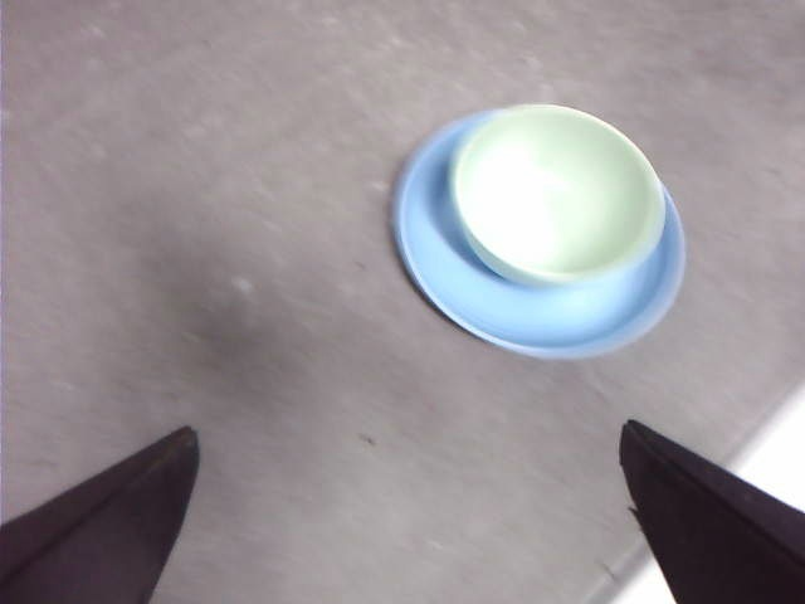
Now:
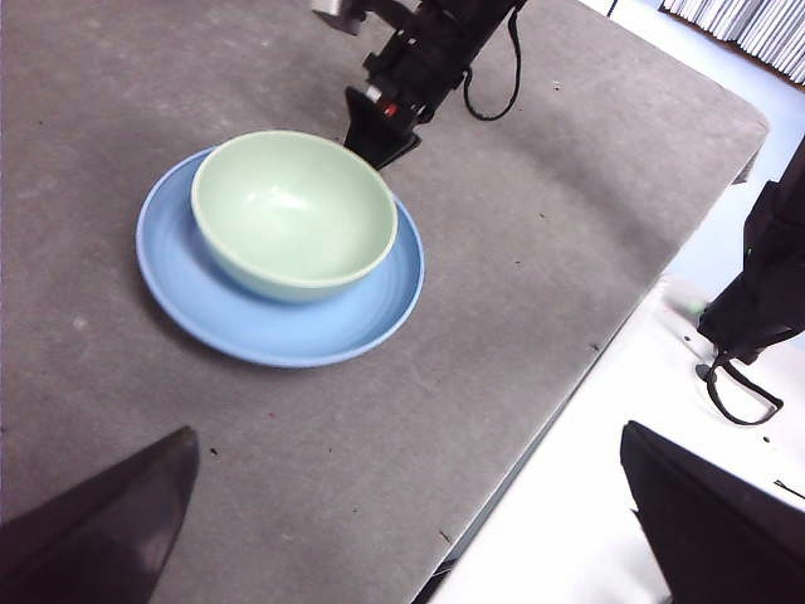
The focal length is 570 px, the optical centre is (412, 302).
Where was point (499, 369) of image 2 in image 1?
[694, 377]
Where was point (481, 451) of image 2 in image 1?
hidden
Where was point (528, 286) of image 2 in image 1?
[742, 269]
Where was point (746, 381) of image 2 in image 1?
out of view
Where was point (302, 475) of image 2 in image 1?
[459, 480]
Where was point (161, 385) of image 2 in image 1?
[321, 363]
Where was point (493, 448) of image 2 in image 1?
hidden
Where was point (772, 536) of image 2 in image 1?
on the gripper
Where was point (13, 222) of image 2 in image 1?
[180, 166]
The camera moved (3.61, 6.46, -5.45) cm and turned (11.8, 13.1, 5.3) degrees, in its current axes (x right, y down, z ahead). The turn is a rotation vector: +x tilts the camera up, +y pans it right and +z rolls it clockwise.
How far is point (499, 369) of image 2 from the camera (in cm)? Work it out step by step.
In image 1: (694, 377)
Lens distortion: small
Without the rotation = (694, 377) rotated by (-11.8, -13.1, -5.3) degrees = (565, 470)
Shift in y = 470 - 369 = 101 px
Pixels from centre = 470 - 302 = 168 px
Depth = (focal length * move down - pixels from centre * move ahead) / shift = (570 * 6.46 - 168 * (-5.45)) / 101 = (3682.2 - (-915.6)) / 101 = 4597.8 / 101 = 45.5 cm
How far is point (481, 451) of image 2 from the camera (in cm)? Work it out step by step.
In image 1: hidden, so can't triangulate
Depth by eye ≈ 40.8 cm
